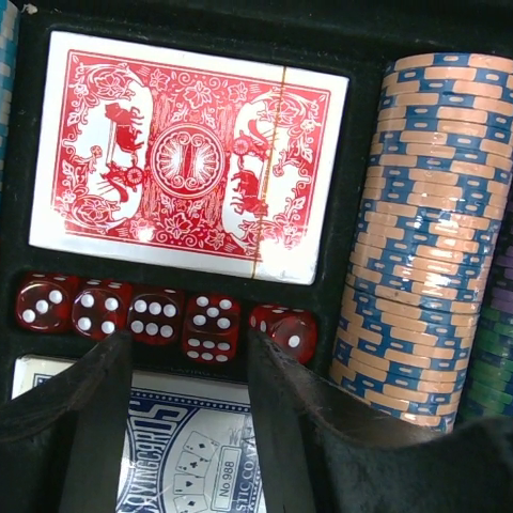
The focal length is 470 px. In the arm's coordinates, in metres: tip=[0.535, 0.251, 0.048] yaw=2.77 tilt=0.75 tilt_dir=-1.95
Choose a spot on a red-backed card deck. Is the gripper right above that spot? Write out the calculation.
Red-backed card deck: at (188, 138)
Where the gripper would land: (189, 344)
Error right in the picture ≈ 0.000 m
Error up in the picture ≈ 0.064 m
Picture right, in the arm's axes = (cos(yaw), sin(yaw)) = (cos(2.77), sin(2.77)) = (-0.932, 0.363)
Picture up, in the arm's axes = (-sin(yaw), cos(yaw)) = (-0.363, -0.932)
Move = error right · picture right + error up · picture up = 0.000 · (-0.932, 0.363) + 0.064 · (-0.363, -0.932) = (-0.023, -0.060) m
Target = tip + move = (0.535, 0.251) + (-0.023, -0.060) = (0.512, 0.191) m
Length of the move = √((-0.023)² + (-0.060)²) = 0.064 m
Lined up (within 0.02 m)? 0.064 ≥ 0.02, so no
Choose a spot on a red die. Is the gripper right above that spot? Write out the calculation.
Red die: at (285, 323)
Where the gripper would land: (189, 344)
Error right in the picture ≈ 0.032 m
Error up in the picture ≈ 0.007 m
Picture right, in the arm's axes = (cos(yaw), sin(yaw)) = (cos(2.77), sin(2.77)) = (-0.932, 0.363)
Picture up, in the arm's axes = (-sin(yaw), cos(yaw)) = (-0.363, -0.932)
Move = error right · picture right + error up · picture up = 0.032 · (-0.932, 0.363) + 0.007 · (-0.363, -0.932) = (-0.032, 0.005) m
Target = tip + move = (0.535, 0.251) + (-0.032, 0.005) = (0.503, 0.256) m
Length of the move = √((-0.032)² + 0.005²) = 0.032 m
Lined up (within 0.02 m)? 0.032 ≥ 0.02, so no
